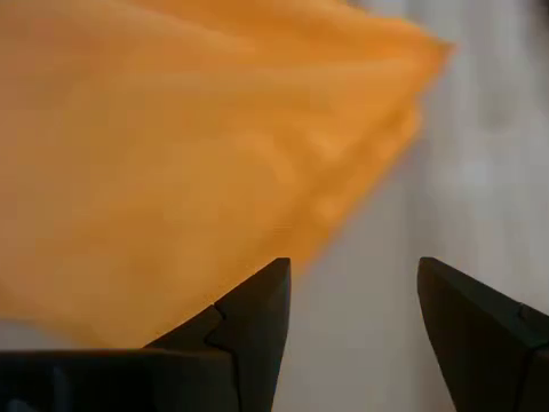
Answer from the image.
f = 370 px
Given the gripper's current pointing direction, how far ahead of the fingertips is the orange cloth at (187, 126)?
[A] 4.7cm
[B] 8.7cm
B
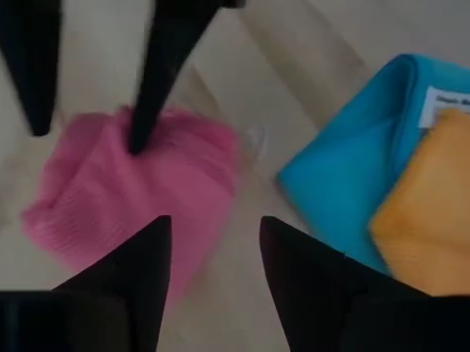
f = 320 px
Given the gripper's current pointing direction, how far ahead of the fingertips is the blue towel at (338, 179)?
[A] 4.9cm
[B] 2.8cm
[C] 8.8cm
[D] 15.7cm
A
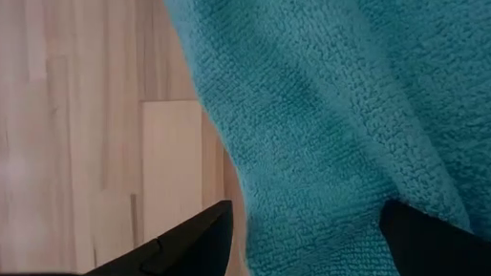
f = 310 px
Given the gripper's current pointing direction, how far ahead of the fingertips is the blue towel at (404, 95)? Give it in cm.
0.5cm
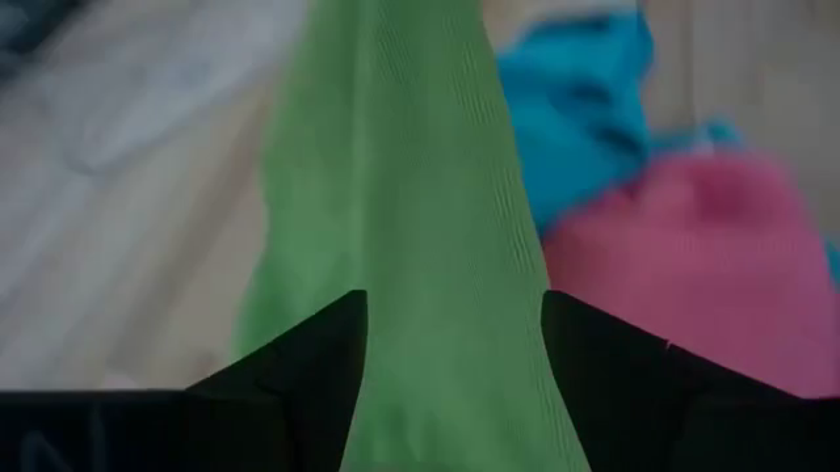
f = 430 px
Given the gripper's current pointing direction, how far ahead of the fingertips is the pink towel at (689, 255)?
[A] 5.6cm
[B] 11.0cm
A
